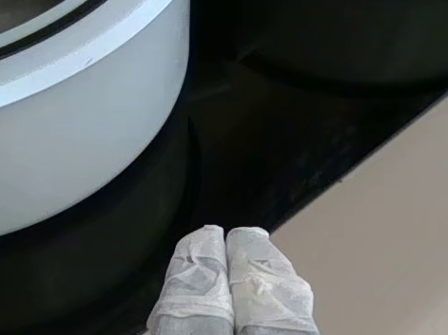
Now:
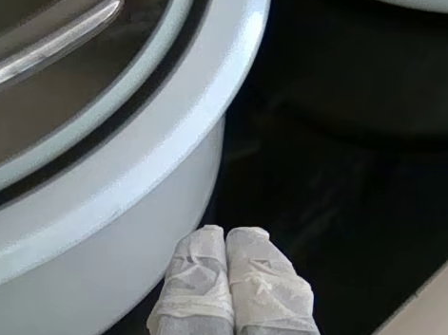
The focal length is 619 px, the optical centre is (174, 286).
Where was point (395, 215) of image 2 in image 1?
[326, 125]
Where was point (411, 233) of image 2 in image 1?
[338, 138]
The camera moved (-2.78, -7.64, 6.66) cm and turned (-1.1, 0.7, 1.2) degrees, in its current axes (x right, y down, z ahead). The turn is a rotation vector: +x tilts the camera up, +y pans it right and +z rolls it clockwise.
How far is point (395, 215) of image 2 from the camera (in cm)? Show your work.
Same point in image 1: (326, 125)
Lens distortion: small
Without the rotation = (326, 125) rotated by (1.1, -0.7, -1.2) degrees = (315, 110)
Parallax in y = 110 - 215 = -105 px
Pixels from centre = 110 - 286 = -176 px
Depth = (focal length * move down - pixels from centre * move ahead) / parallax = (619 * (-7.64) - (-176) * 6.66) / (-105) = (-4729.16 - (-1172.16)) / (-105) = -3557 / (-105) = 33.9 cm
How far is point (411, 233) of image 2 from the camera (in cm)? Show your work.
Same point in image 1: (338, 138)
Lens distortion: small
Without the rotation = (338, 138) rotated by (1.1, -0.7, -1.2) degrees = (327, 123)
Parallax in y = 123 - 233 = -110 px
Pixels from centre = 123 - 286 = -163 px
Depth = (focal length * move down - pixels from centre * move ahead) / parallax = (619 * (-7.64) - (-163) * 6.66) / (-110) = (-4729.16 - (-1085.58)) / (-110) = -3643.58 / (-110) = 33.1 cm
